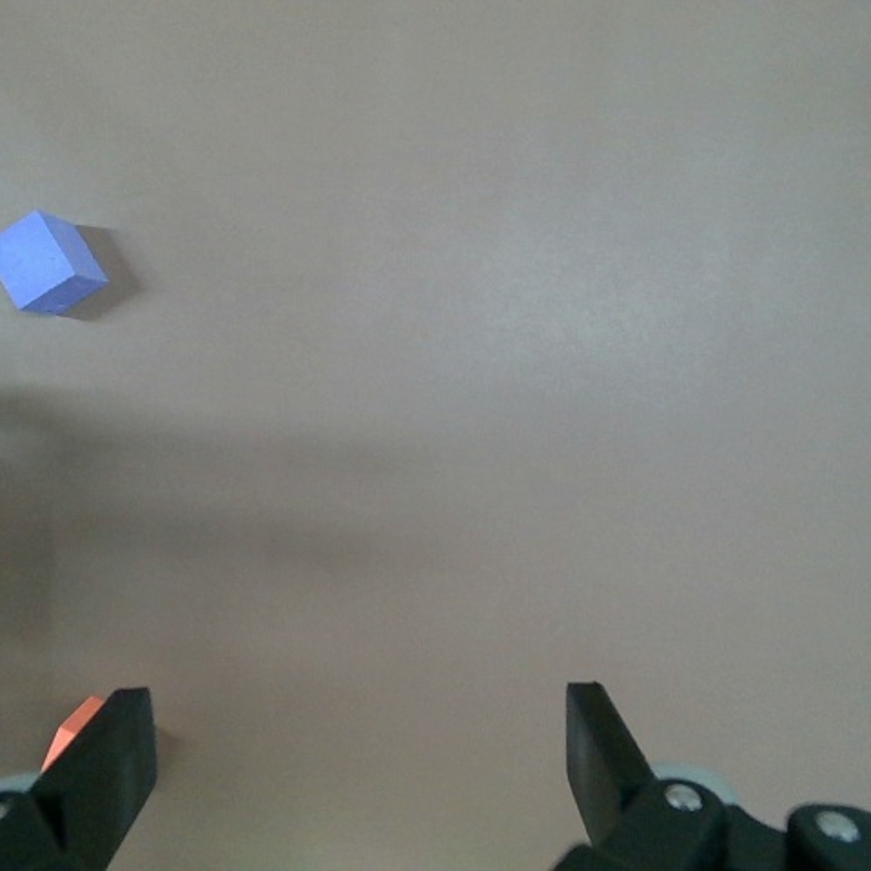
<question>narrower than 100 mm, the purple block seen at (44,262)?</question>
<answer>yes</answer>
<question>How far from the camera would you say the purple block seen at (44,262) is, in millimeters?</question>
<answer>579 mm</answer>
